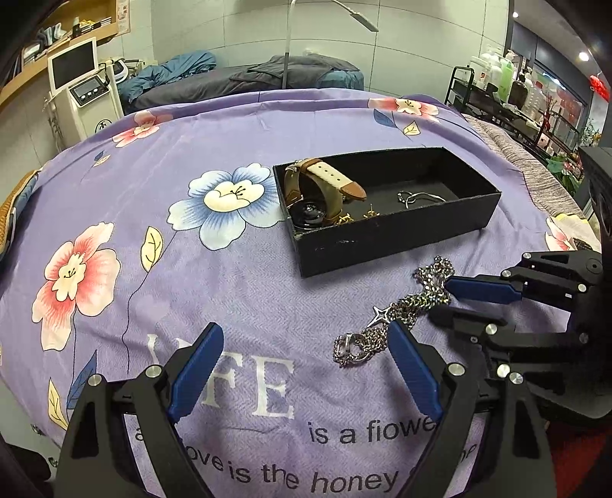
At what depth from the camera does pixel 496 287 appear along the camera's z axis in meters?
0.115

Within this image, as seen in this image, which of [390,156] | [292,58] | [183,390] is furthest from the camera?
[292,58]

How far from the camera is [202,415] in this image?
100mm

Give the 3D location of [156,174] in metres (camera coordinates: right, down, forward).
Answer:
(-0.215, -0.122, 0.271)

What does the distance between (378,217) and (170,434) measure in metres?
0.148

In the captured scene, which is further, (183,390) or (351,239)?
(351,239)

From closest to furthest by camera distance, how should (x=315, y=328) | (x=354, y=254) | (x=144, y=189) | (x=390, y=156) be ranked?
(x=315, y=328) < (x=354, y=254) < (x=390, y=156) < (x=144, y=189)

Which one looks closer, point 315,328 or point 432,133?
point 315,328

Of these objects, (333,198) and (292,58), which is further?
(292,58)

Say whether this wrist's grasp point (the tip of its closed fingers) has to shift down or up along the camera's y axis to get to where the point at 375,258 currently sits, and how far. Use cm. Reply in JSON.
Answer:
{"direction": "up", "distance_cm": 3.5}

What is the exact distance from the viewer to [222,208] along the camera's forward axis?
21.9 centimetres

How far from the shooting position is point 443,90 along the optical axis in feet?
2.951

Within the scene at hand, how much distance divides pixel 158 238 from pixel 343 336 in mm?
187

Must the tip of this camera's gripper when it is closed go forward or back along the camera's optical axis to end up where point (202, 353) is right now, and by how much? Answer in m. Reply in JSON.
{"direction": "back", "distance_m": 0.041}

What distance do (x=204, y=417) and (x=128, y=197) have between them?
0.928 feet

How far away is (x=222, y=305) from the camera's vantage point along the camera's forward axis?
0.148 meters

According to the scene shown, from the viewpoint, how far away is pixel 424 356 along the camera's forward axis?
0.080m

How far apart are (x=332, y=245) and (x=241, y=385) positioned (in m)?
0.101

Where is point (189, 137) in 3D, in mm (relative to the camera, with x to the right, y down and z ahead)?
(-209, -220, 344)

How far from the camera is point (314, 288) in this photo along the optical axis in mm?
160

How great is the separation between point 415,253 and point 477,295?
6.2cm

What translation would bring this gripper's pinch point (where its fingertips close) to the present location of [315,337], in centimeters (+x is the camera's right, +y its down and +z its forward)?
(0.6, 1.3, 0.7)

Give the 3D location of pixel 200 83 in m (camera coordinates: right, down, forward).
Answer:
(-0.529, -0.885, 0.845)

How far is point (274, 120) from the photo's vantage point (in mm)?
367

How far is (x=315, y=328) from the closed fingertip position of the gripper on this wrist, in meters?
0.015

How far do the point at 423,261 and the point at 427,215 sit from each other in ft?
0.125

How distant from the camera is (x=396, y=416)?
0.341 feet
